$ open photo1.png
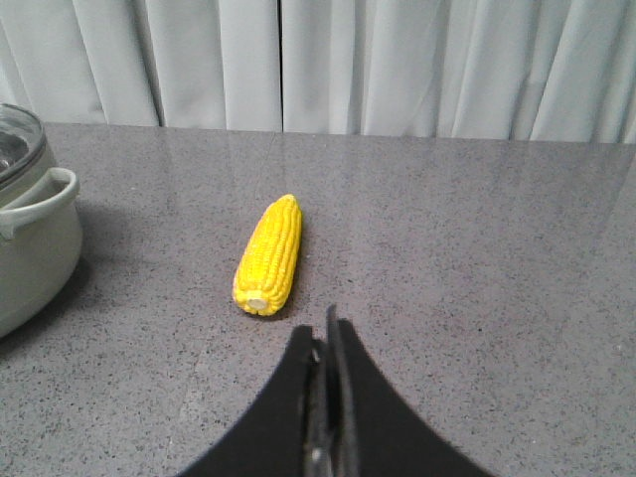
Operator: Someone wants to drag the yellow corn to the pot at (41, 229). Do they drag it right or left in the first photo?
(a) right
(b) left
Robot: (b) left
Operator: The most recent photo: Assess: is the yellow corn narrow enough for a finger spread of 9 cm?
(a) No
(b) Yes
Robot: (b) Yes
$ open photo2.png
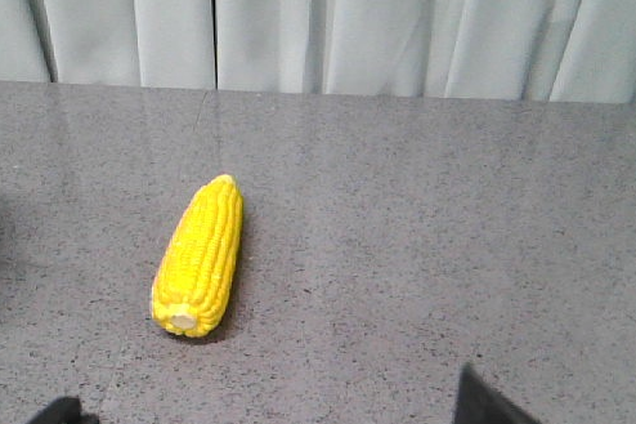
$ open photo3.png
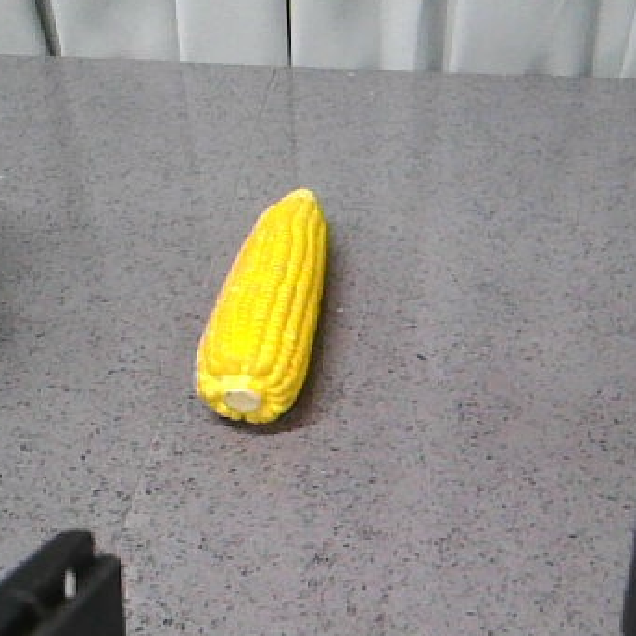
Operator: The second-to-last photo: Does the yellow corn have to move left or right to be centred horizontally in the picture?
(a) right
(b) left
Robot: (a) right
